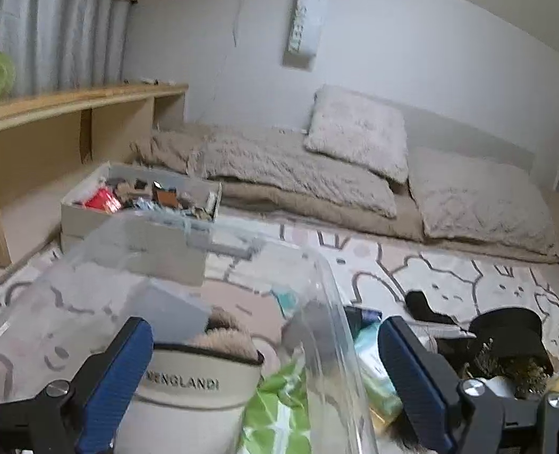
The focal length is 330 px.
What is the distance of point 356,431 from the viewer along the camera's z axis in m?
0.175

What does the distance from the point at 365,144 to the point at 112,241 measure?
0.944 metres

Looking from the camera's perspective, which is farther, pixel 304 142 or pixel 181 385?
pixel 304 142

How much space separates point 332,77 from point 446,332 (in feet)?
3.575

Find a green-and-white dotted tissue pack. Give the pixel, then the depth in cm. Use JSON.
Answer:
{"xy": [273, 443], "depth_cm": 20.0}

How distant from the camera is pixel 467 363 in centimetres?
42.8

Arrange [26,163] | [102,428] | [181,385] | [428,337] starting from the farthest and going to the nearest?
[26,163] > [428,337] > [181,385] > [102,428]

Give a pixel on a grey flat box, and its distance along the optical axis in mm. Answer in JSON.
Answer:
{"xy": [170, 312], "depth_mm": 340}

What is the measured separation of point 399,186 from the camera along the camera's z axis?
1.154 metres

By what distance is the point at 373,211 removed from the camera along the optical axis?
3.278ft

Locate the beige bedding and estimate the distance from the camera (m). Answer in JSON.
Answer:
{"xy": [319, 171], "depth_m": 1.023}

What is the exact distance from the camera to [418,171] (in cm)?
115.7

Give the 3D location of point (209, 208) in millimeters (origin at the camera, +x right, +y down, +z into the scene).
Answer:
(-160, -43, 739)

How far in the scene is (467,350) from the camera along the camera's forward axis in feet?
1.441

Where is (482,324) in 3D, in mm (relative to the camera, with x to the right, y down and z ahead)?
(420, 196, 558)

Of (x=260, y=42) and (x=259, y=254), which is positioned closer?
(x=259, y=254)

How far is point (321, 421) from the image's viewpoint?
21.7 centimetres

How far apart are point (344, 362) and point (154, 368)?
0.638 ft

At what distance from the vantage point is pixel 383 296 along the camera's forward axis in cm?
68.4

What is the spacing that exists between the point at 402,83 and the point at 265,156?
28.56 inches
